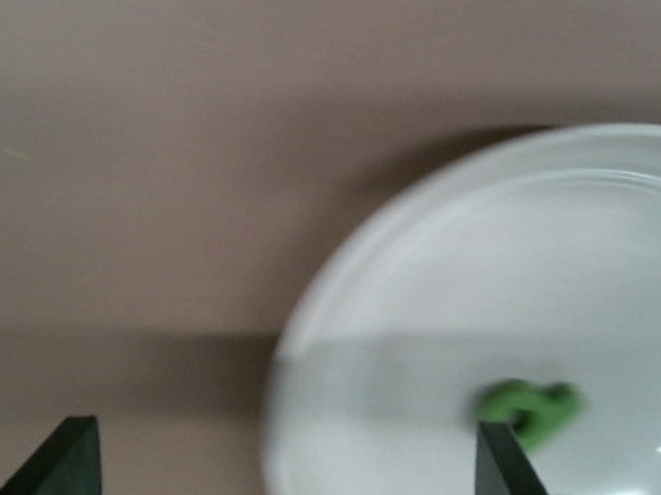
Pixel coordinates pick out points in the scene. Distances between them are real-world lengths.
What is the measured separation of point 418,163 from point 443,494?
0.389ft

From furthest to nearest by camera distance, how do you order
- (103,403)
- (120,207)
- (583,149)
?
(103,403) > (120,207) > (583,149)

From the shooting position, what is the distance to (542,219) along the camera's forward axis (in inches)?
7.80

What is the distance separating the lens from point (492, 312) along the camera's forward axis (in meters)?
0.209

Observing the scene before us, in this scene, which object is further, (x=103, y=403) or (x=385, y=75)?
(x=103, y=403)

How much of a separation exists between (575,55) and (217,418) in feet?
0.543

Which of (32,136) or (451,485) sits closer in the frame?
(32,136)

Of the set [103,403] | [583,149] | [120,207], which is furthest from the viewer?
[103,403]

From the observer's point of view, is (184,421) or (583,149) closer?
(583,149)

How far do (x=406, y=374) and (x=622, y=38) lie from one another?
0.409ft

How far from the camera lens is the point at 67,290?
208 mm

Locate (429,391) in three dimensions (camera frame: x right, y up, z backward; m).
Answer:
(0.033, -0.048, -0.217)

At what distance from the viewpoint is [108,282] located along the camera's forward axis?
207mm

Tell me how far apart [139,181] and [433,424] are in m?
0.126

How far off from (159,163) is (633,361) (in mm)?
169

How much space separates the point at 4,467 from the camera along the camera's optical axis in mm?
229

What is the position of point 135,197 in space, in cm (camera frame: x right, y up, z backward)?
(-6.1, 1.6, -19.9)

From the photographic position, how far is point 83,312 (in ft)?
0.691

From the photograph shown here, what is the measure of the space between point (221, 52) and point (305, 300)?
3.25 inches

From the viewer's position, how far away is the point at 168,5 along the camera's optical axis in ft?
0.593

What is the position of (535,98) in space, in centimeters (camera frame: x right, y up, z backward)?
(6.2, 4.5, -19.2)

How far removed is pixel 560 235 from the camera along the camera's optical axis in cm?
20.1

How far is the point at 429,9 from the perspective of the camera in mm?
183
